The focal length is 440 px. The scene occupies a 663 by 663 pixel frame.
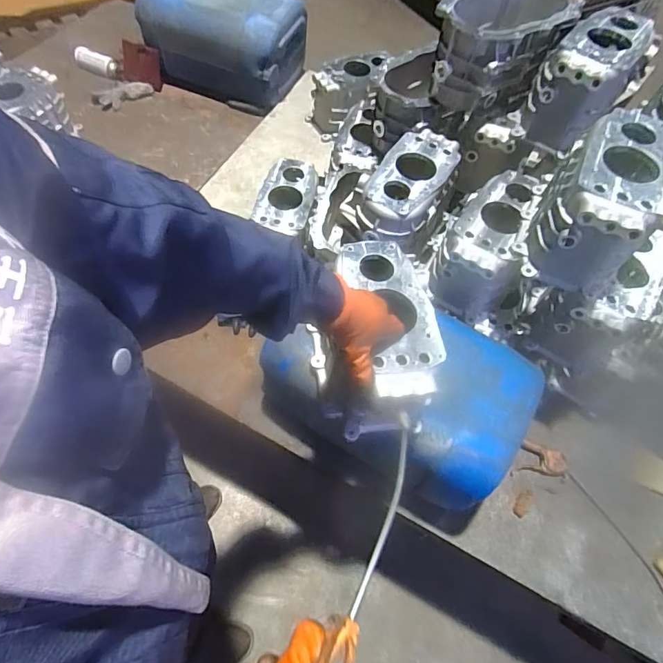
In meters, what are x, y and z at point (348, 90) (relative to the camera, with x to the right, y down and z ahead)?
(0.044, -0.689, 1.307)

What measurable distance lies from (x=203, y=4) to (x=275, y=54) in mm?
249

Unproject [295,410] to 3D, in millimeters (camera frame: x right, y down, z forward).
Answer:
(-73, 158, 860)

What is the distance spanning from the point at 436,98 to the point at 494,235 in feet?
1.23

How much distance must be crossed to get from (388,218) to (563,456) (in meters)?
0.62

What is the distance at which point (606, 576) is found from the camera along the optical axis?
0.87 m

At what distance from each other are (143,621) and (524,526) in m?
0.86

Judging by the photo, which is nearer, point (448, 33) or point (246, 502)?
point (448, 33)

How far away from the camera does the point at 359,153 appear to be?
3.768 ft

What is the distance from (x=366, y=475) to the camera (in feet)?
2.78

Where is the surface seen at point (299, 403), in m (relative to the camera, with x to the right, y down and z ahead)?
(-0.062, 0.138, 0.824)

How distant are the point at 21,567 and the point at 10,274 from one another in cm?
10.7

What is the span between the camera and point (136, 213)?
28.3 centimetres

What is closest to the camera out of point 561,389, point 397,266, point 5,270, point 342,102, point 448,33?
point 5,270

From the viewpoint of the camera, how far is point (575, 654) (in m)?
1.18

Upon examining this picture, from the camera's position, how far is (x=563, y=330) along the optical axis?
0.81 m

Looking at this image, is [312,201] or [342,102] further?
[342,102]

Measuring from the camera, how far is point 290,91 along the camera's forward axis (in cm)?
153.3

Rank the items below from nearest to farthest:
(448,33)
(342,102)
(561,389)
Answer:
(448,33) → (561,389) → (342,102)

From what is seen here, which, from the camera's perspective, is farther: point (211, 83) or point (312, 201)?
point (211, 83)

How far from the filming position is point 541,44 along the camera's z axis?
90.5cm

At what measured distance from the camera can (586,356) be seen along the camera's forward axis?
834 mm

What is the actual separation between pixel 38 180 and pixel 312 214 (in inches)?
33.81
